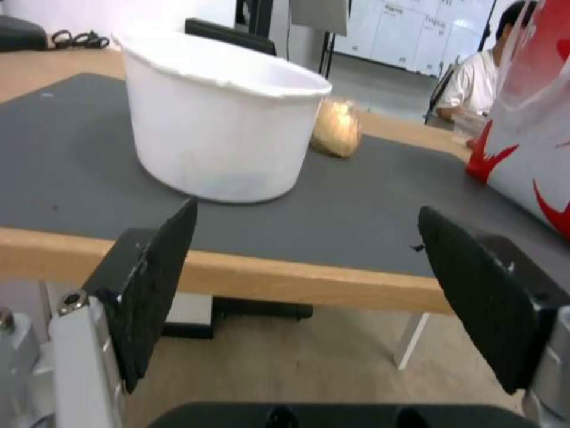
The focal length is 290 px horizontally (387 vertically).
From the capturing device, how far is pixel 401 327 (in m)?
1.45

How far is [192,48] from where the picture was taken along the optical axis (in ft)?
1.31

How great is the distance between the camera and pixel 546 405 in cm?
7.3

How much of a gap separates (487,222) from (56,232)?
1.676ft

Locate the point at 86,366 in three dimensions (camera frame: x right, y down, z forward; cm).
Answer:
(-4.5, 2.5, 6.4)

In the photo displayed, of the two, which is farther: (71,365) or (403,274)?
(403,274)

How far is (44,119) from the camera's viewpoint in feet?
1.16

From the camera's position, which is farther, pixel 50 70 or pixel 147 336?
pixel 50 70

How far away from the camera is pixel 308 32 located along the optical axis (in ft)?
9.18

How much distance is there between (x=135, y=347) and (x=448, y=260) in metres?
0.11

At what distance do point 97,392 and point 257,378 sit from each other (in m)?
1.11

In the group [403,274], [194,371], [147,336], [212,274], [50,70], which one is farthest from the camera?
[194,371]

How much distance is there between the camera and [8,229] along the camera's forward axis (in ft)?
0.71

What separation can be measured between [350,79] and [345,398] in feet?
8.65

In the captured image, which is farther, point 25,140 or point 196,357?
point 196,357

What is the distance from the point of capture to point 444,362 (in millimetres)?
1341

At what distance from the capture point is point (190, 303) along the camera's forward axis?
110.8 cm

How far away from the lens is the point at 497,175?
20.06 inches

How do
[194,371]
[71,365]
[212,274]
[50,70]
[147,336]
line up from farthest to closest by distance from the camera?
1. [194,371]
2. [50,70]
3. [212,274]
4. [147,336]
5. [71,365]

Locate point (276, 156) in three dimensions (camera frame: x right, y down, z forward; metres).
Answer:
(-0.008, -0.047, 0.300)

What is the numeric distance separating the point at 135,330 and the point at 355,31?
10.153 ft

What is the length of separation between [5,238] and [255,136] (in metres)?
0.20

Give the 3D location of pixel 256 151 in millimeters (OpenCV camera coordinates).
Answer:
(-28, -48, 286)
